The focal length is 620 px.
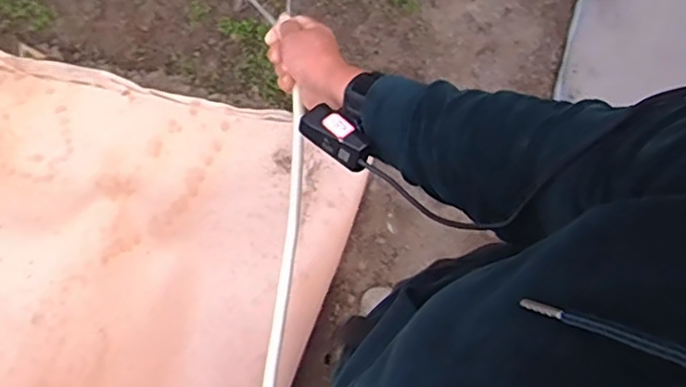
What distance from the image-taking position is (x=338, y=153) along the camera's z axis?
563mm

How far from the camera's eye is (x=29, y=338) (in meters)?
1.391

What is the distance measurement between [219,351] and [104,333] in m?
0.291

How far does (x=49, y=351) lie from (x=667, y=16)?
68.59 inches

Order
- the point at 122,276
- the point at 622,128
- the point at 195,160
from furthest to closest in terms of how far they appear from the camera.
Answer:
the point at 195,160, the point at 122,276, the point at 622,128

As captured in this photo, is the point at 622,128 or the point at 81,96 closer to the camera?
the point at 622,128

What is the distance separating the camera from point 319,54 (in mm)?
616

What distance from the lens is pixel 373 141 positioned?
560mm

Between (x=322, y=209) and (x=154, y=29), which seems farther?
(x=154, y=29)

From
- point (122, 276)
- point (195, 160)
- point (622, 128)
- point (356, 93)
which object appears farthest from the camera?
point (195, 160)

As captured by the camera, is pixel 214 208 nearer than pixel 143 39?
Yes

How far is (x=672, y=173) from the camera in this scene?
0.830ft

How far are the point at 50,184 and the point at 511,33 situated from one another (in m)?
1.259

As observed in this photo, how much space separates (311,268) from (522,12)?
0.896m

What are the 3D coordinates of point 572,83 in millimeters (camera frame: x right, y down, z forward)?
(603, -288, 1627)

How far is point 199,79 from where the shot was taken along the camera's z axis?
63.12 inches

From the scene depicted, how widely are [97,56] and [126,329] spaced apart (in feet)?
2.495

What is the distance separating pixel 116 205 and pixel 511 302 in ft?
4.518

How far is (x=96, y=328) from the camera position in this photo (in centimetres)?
136.4

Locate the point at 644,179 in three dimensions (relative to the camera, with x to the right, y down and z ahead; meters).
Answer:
(0.130, -0.006, 0.267)

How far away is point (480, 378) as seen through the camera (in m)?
0.270

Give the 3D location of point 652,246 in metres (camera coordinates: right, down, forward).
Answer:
(0.120, 0.021, 0.241)

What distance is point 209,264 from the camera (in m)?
1.338
